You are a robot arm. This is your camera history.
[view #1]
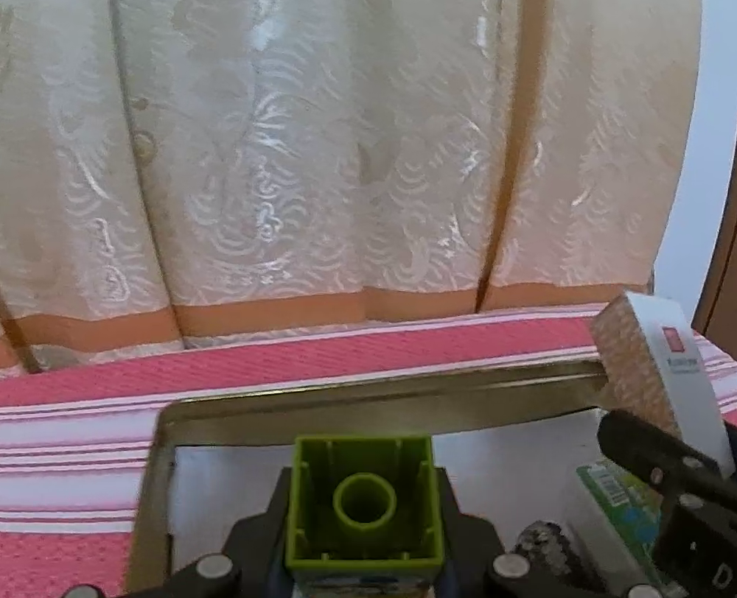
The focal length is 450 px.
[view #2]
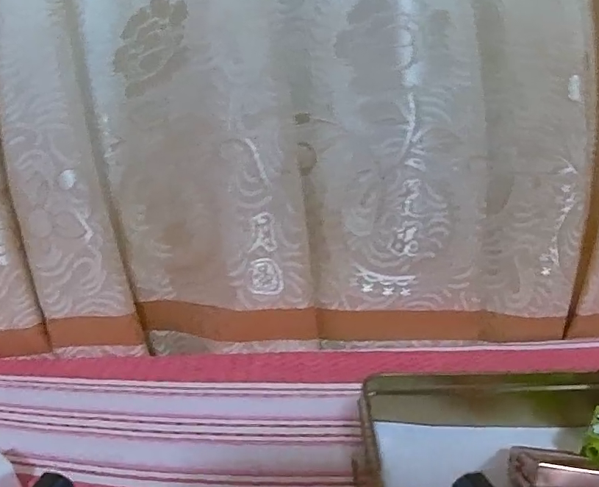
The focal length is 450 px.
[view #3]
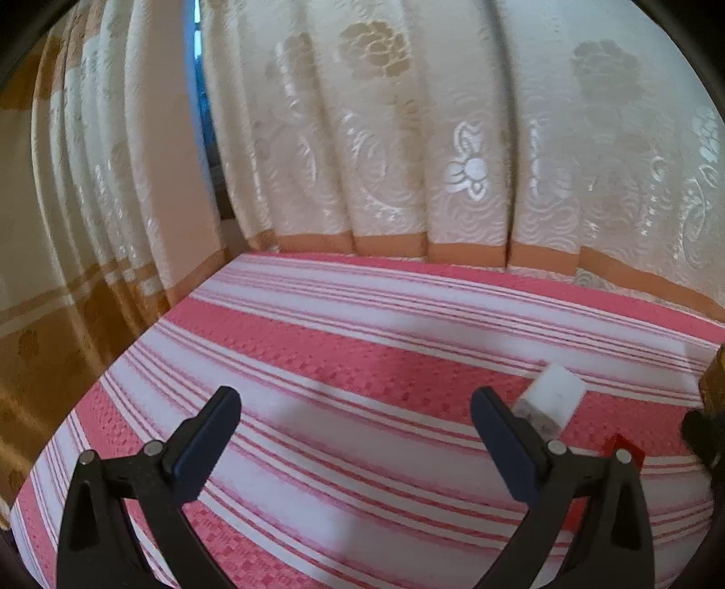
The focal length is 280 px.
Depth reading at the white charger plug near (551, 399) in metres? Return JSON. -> {"estimate_m": 0.129}
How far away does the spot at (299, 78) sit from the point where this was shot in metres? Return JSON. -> {"estimate_m": 0.223}
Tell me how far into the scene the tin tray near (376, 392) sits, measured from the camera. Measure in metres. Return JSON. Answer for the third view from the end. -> {"estimate_m": 0.235}
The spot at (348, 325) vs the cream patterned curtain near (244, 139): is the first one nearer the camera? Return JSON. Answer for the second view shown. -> {"estimate": false}
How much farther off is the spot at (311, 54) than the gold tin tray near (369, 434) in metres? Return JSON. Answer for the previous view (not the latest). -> {"estimate_m": 0.148}
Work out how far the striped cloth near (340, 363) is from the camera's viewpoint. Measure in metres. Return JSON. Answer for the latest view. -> {"estimate_m": 0.210}
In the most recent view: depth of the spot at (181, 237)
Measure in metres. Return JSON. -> {"estimate_m": 0.315}
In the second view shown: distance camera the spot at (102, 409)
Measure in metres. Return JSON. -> {"estimate_m": 0.282}
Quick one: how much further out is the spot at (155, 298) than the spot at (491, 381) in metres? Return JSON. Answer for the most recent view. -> {"estimate_m": 0.288}
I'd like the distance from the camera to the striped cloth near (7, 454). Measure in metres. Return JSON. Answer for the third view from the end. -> {"estimate_m": 0.217}
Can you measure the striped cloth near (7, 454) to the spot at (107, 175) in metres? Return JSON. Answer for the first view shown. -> {"estimate_m": 0.200}
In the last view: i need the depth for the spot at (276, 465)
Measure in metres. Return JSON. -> {"estimate_m": 0.144}
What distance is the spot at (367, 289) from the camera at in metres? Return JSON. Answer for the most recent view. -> {"estimate_m": 0.288}
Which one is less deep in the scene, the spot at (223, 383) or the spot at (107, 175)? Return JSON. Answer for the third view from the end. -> {"estimate": "spot at (107, 175)"}
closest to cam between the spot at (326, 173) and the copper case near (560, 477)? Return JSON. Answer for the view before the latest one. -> {"estimate": "copper case near (560, 477)"}
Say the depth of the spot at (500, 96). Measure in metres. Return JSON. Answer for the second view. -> {"estimate_m": 0.356}
